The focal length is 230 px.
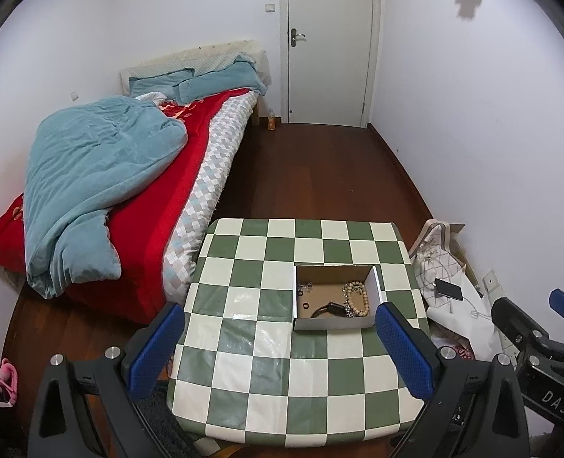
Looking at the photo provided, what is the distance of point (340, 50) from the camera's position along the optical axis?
1.67m

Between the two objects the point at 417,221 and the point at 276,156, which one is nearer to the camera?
the point at 417,221

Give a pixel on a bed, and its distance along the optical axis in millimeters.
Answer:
(133,190), 647 millimeters

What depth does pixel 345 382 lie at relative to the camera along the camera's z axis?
371mm

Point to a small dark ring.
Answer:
(306,306)

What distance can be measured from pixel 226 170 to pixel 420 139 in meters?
1.28

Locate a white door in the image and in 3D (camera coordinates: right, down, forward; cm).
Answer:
[329,50], at (45.5, -168.1, 167.7)

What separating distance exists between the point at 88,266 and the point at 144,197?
0.31 meters

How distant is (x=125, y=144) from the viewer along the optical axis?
725 millimetres

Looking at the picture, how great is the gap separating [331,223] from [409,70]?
1505 millimetres

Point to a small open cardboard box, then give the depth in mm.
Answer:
(335,297), 504 mm

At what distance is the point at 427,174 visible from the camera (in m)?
1.26

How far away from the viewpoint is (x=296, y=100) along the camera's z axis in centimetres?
210.0

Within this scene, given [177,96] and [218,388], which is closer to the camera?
[218,388]

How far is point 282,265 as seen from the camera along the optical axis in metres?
0.57

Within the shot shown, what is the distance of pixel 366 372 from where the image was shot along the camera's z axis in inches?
14.99

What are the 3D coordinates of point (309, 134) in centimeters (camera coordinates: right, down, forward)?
(27.0, -90.8, 210.6)

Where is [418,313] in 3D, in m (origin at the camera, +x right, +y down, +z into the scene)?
(0.328, 0.200, 0.462)

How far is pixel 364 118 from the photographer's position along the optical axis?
2.21m

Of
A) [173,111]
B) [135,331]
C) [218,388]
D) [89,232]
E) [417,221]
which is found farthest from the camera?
[173,111]

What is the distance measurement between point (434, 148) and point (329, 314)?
127.1cm

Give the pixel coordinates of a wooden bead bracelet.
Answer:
[356,298]
